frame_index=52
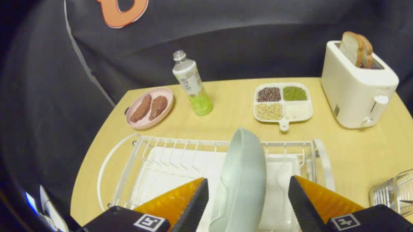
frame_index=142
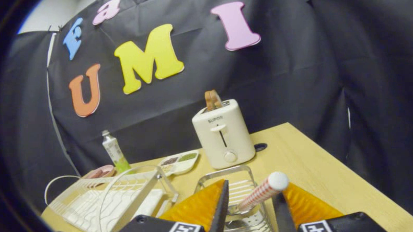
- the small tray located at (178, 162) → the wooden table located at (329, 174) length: 433 mm
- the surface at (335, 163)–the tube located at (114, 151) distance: 653 mm
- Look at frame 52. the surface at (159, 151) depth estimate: 439 mm
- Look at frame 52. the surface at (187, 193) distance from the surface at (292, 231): 231 mm
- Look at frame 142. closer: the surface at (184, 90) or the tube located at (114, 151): The tube located at (114, 151)
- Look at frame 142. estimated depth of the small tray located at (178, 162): 524 mm
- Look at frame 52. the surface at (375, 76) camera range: 183 mm
